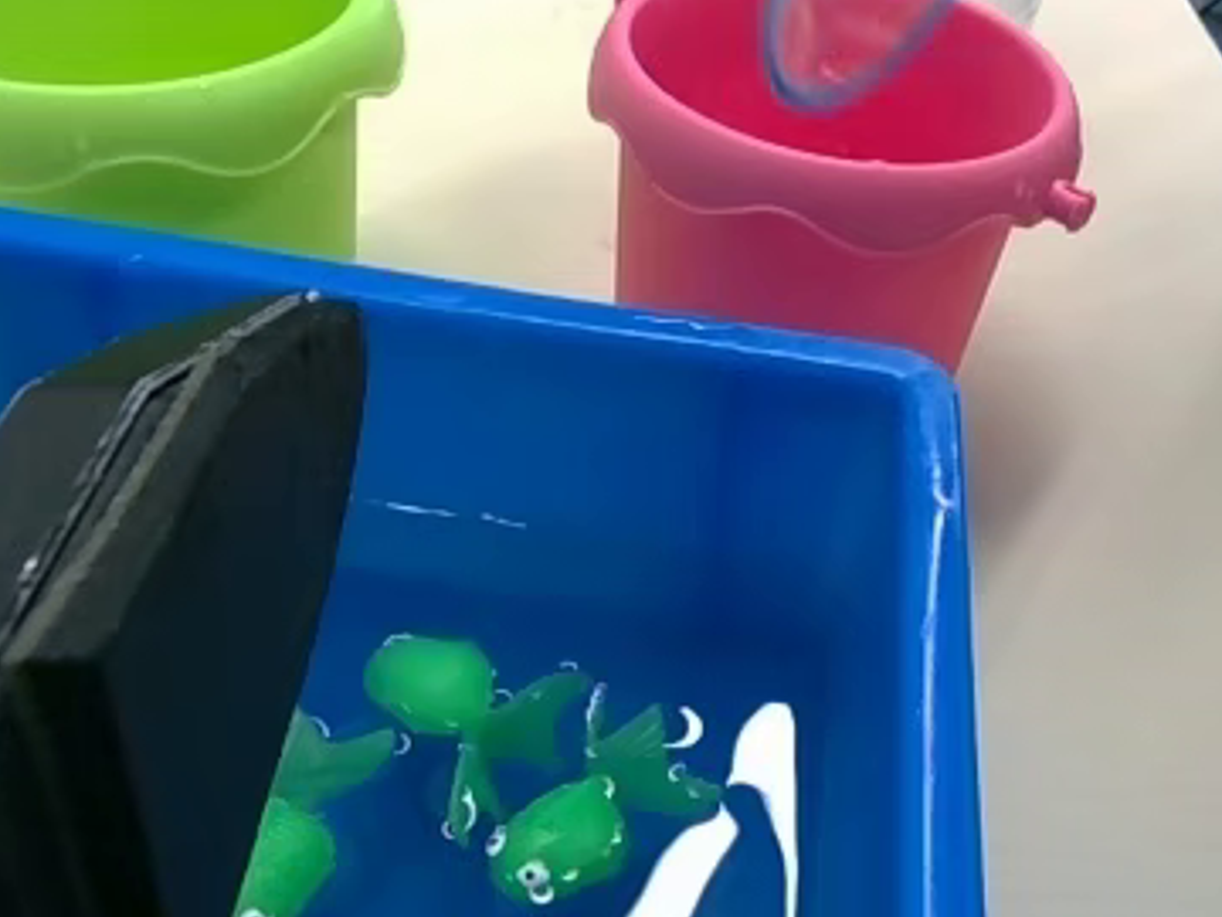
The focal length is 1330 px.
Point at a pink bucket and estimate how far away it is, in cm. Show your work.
Position in the image: (857, 219)
Endpoints: (597, 113), (1090, 208)
Span in pixels = √((1090 − 597)² + (208 − 113)²) = 502 px
Physical span ≈ 10.5 cm
Depth = focal length × physical span / span in pixels = 1330 × 10.5 / 502 = 27.8 cm
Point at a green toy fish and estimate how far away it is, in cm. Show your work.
Position in the image: (561, 847)
Endpoints: (489, 871), (664, 742)
Span in pixels = √((664 − 489)² + (871 − 742)²) = 217 px
Physical span ≈ 3.5 cm
Depth = focal length × physical span / span in pixels = 1330 × 3.5 / 217 = 21.5 cm
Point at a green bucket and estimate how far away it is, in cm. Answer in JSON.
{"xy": [127, 56], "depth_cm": 33.2}
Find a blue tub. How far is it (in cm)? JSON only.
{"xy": [714, 514], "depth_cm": 23.6}
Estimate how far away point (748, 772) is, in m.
0.225
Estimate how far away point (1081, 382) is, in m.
0.355
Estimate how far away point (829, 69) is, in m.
0.328
